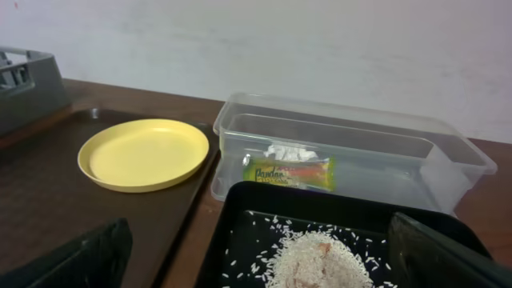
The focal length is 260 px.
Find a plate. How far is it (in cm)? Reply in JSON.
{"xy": [146, 153], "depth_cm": 40.5}
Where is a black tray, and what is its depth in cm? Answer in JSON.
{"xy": [315, 209], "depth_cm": 30.6}
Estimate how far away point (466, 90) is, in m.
0.516
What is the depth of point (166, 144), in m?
0.430
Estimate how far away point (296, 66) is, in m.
0.554
